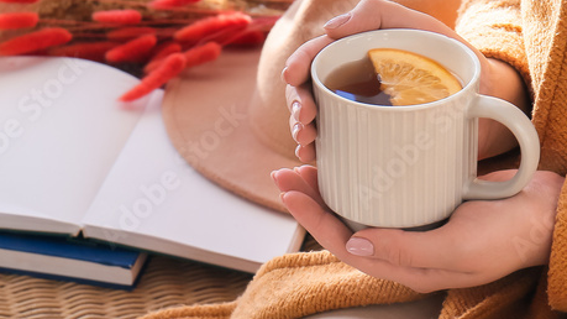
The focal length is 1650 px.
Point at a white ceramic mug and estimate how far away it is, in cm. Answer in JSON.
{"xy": [409, 140], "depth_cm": 83.5}
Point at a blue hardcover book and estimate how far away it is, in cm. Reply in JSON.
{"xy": [36, 255], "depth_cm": 114.7}
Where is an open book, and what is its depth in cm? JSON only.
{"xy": [77, 168], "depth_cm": 117.3}
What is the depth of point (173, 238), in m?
1.120
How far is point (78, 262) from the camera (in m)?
1.143
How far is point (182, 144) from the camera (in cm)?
119.1
